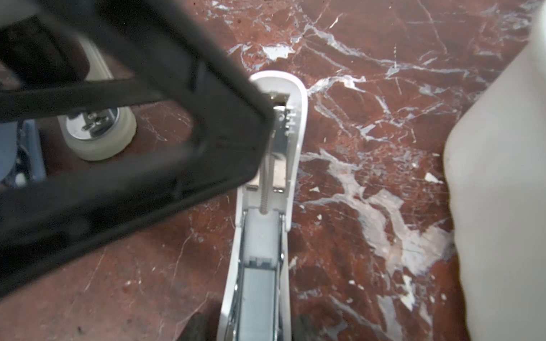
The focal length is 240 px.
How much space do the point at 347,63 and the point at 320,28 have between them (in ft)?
0.122

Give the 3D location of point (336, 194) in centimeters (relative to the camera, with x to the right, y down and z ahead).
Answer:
(3.1, 1.2, 12.7)

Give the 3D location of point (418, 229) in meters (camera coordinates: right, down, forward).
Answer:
(0.068, 0.027, 0.122)

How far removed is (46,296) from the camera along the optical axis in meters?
0.091

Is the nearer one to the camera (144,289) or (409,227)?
(144,289)

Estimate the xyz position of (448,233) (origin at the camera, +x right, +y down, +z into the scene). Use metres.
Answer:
(0.082, 0.028, 0.123)

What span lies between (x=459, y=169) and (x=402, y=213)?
0.096ft

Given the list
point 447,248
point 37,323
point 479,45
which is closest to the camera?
point 37,323

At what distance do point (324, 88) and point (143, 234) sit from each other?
13.1cm

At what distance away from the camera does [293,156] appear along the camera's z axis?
0.101m

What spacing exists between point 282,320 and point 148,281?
0.059 m

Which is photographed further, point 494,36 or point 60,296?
point 494,36

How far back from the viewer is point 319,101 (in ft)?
0.509

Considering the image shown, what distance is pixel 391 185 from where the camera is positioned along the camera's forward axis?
0.132m

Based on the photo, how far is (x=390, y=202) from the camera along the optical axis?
12.7 centimetres

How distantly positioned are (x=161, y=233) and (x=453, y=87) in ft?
0.625

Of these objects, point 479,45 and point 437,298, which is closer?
point 437,298

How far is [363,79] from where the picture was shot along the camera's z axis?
0.546 feet

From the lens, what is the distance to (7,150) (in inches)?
3.67

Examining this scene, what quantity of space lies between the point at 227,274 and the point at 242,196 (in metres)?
0.034

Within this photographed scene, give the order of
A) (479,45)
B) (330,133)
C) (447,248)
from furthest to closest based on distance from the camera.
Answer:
(479,45) > (330,133) > (447,248)

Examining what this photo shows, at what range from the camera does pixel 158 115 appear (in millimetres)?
141

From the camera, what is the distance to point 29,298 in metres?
0.090
